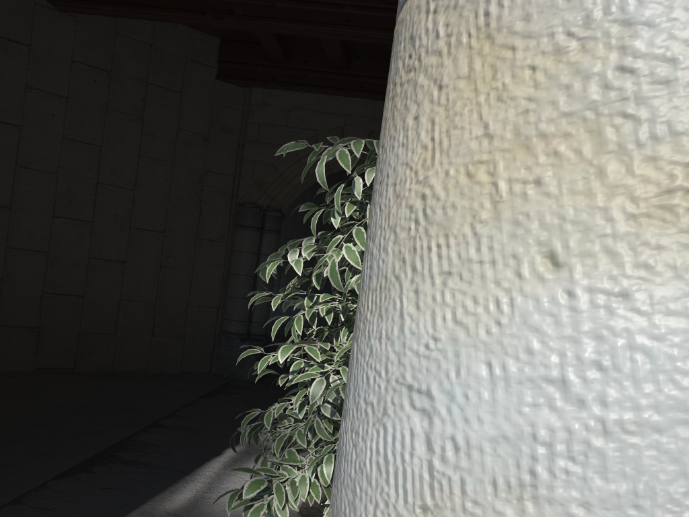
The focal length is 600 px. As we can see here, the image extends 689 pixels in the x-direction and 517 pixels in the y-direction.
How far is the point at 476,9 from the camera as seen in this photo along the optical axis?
8.1 inches

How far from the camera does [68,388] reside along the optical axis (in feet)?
15.6

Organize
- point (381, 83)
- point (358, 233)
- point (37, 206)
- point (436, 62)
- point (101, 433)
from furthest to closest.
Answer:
point (381, 83), point (37, 206), point (101, 433), point (358, 233), point (436, 62)

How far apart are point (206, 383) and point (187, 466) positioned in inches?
90.3

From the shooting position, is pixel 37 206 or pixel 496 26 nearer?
pixel 496 26

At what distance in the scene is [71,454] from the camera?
3323 mm

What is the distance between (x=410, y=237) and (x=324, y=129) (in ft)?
19.3

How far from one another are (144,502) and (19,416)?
1.58 m

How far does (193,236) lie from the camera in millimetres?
5910

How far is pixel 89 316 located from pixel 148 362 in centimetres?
72

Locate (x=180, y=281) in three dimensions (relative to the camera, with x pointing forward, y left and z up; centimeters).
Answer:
(588, 162, 5)

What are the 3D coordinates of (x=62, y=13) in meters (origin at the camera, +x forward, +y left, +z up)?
(5.05, 2.39, 2.31)

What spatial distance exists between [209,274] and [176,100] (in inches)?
67.3

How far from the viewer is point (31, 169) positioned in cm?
503

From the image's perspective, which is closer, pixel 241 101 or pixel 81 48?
pixel 81 48

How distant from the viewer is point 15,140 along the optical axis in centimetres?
493

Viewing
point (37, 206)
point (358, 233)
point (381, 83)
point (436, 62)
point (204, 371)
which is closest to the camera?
point (436, 62)

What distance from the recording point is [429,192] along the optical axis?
0.22 meters

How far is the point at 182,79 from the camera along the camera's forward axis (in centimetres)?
569

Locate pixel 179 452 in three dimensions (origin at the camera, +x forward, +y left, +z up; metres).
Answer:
(3.60, 0.99, -1.01)

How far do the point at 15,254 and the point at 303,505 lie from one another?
3.65 meters

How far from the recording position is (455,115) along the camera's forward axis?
0.68ft

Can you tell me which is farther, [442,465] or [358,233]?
[358,233]
